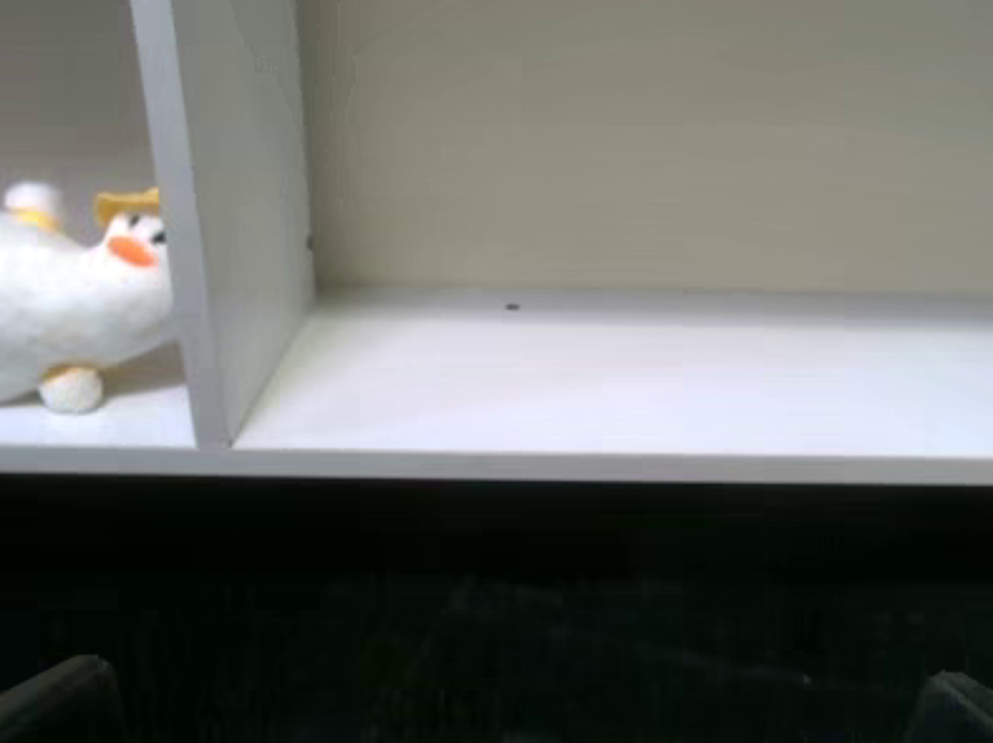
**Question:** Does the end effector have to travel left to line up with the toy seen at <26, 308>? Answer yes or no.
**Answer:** yes

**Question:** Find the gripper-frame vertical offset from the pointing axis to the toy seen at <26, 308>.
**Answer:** 38 millimetres down

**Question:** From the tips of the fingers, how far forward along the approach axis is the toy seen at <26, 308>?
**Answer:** 228 millimetres

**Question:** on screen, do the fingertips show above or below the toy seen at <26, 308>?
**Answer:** below

